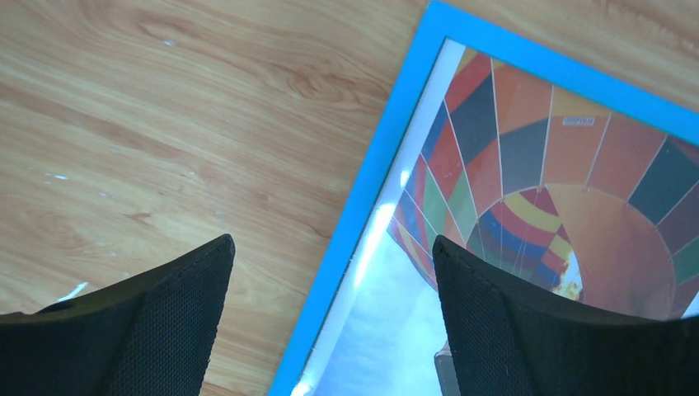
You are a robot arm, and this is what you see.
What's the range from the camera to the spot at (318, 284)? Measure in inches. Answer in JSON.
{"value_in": 12.1}
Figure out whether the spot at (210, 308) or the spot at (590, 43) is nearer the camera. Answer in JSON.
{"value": "spot at (210, 308)"}
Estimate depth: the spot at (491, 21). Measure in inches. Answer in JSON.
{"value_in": 10.8}
